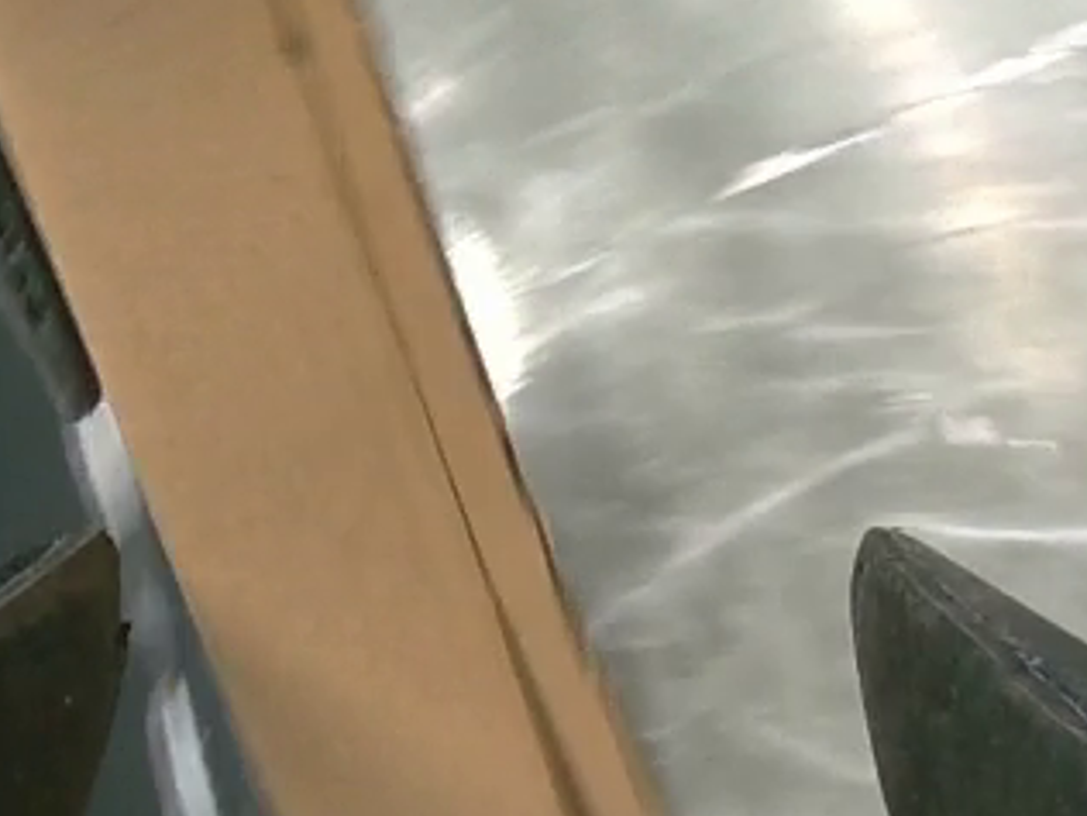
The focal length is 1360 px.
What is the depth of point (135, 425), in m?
0.134
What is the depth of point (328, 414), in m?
0.136
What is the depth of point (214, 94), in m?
0.132
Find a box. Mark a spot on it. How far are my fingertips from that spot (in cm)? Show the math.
Where the fingertips would meet: at (482, 564), depth ~ 14.9 cm
Box: at (156, 22), depth ~ 13.1 cm
Ahead = object depth - fingertip depth = 13.1 - 14.9 = -1.8 cm
Right of the fingertips ~ -3.1 cm
Down from the fingertips ~ -5.5 cm
Straight-line distance = sqrt(ahead**2 + right**2 + down**2) = sqrt((-1.8)**2 + (-3.1)**2 + (-5.5)**2) = 6.6 cm
